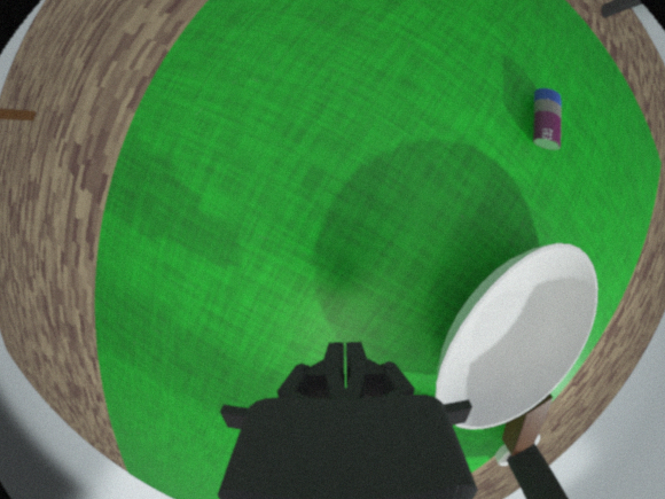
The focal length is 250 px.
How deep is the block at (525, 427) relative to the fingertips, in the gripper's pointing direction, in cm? 1.9 cm
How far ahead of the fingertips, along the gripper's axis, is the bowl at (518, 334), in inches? 2.1 in
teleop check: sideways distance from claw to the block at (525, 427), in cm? right 23.5 cm
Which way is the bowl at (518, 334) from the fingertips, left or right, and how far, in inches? right 7.1 in
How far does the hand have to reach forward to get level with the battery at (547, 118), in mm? 32 mm
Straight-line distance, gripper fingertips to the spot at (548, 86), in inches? 11.9 in
